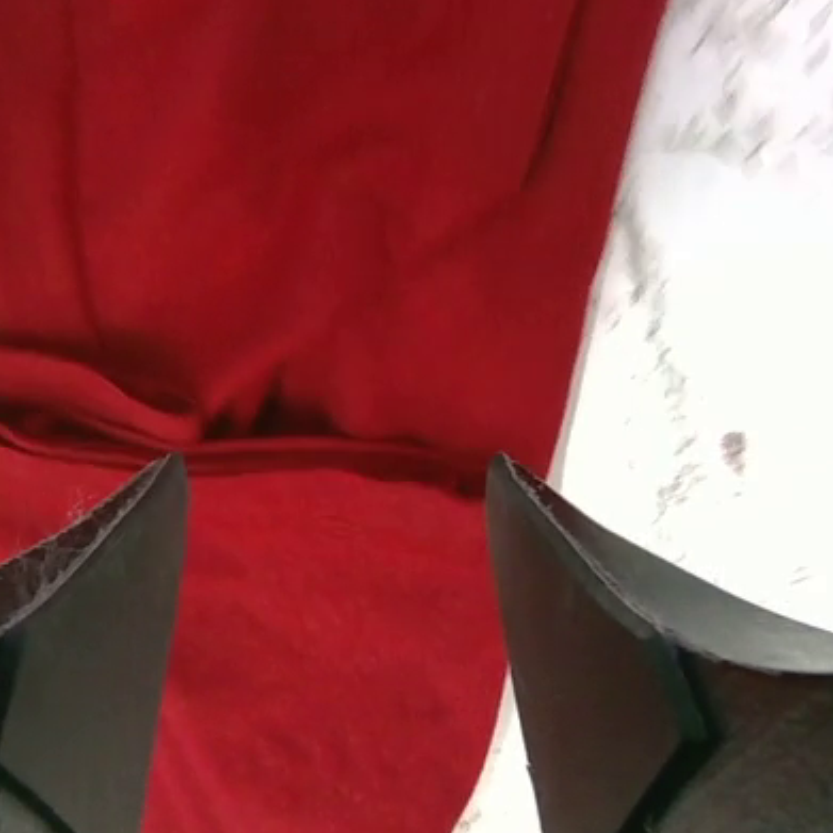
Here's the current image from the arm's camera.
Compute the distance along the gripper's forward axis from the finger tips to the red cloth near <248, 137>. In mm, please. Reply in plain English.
The approach-axis offset between the TCP and the red cloth near <248, 137> is 107 mm.
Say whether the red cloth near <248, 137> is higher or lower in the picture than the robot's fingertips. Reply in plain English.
In the picture, the red cloth near <248, 137> appears higher than the robot's fingertips.
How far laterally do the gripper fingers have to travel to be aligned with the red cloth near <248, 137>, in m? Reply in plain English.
Measured left/right from the fingertips, the red cloth near <248, 137> sits 0.023 m to the left.
